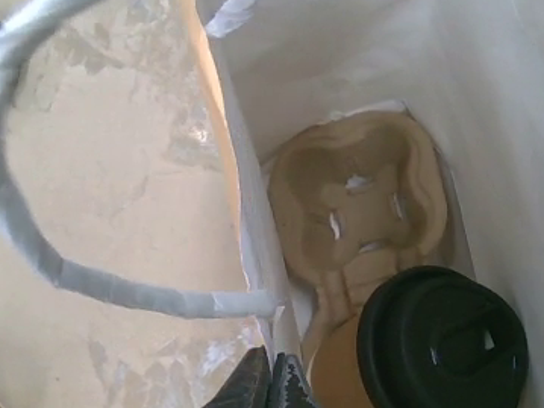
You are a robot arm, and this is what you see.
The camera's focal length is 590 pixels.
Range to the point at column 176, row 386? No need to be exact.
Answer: Depth: 41 cm.
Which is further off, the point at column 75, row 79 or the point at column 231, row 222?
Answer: My answer is the point at column 75, row 79.
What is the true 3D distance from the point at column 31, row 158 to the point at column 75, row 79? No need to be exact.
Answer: Somewhere around 8 cm.
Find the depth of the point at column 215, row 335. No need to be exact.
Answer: 41 cm.
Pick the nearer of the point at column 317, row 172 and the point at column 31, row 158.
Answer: Looks like the point at column 317, row 172.
